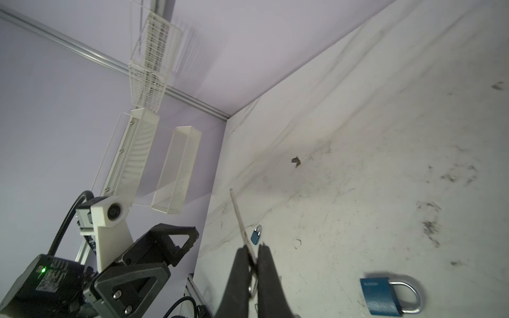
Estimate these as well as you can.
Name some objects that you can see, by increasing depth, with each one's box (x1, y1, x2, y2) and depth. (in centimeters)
- blue padlock: [360, 277, 421, 316]; 22.5 cm
- blue padlock: [251, 225, 262, 245]; 47.1 cm
- white plastic bin: [151, 126, 201, 214]; 76.1 cm

